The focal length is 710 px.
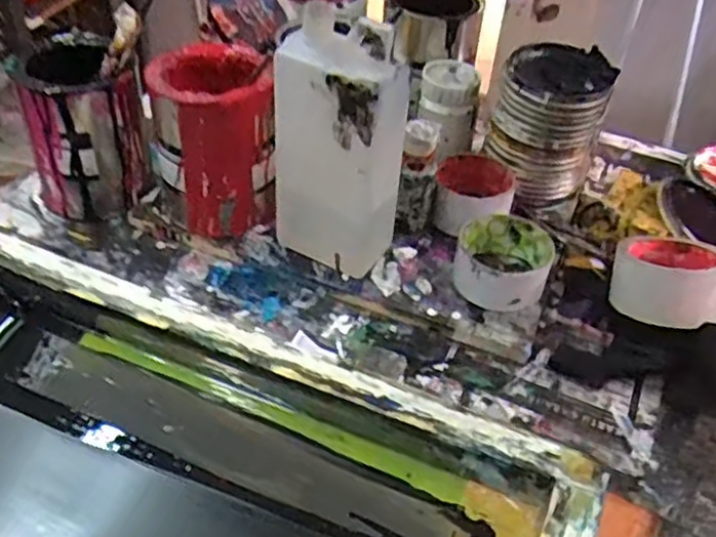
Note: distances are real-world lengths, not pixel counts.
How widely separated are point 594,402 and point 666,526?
0.346 feet

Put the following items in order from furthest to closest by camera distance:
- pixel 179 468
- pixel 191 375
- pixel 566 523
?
pixel 191 375, pixel 179 468, pixel 566 523

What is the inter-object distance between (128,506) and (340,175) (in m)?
0.29

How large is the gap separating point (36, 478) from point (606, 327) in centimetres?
47.2

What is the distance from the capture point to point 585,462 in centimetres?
47.5

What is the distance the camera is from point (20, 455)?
1.663 ft

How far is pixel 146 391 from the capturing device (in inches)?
21.74

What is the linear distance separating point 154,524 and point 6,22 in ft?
4.67

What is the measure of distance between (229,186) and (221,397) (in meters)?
0.19

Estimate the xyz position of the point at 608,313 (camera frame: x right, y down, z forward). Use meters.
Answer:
(0.224, 0.040, 0.633)

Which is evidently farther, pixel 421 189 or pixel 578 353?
pixel 421 189

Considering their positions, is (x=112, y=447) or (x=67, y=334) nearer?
(x=112, y=447)

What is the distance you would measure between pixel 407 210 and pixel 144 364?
0.28 m

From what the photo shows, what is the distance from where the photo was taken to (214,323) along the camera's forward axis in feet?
1.81

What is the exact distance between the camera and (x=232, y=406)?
553 millimetres

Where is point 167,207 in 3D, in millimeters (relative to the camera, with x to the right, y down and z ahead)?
(-185, -59, 693)

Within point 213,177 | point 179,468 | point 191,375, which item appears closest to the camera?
point 179,468

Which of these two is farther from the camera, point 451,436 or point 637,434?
point 637,434

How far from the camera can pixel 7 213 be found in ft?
2.31

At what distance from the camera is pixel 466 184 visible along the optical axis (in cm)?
71.6

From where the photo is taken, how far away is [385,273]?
0.65m

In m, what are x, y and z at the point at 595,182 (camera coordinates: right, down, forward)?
(0.269, -0.097, 0.800)

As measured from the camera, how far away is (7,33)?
1556 millimetres
